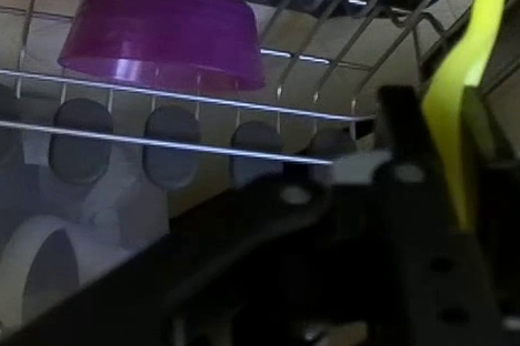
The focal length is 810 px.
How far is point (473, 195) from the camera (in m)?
0.140
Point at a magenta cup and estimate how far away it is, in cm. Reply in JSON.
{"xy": [163, 34], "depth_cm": 42.9}
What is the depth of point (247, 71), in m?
0.446
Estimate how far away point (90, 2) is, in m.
0.456
